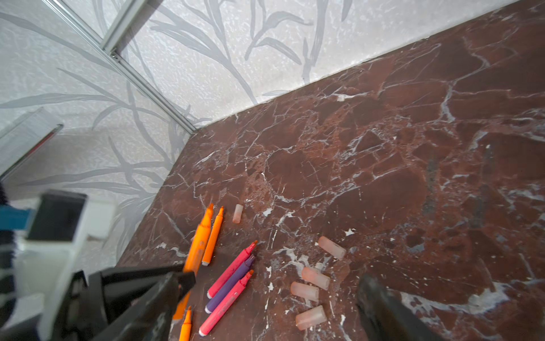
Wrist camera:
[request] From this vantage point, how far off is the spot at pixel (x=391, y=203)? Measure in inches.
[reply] Roughly 10.5 in.
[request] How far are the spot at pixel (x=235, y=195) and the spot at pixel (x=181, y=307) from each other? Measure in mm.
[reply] Roughly 272 mm.
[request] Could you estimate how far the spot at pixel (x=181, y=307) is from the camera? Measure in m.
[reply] Roughly 0.208 m.
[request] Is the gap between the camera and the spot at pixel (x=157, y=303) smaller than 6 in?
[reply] Yes.
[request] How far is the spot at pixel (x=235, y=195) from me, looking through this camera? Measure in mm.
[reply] Roughly 466 mm.
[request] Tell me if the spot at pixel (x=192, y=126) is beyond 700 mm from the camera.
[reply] Yes.
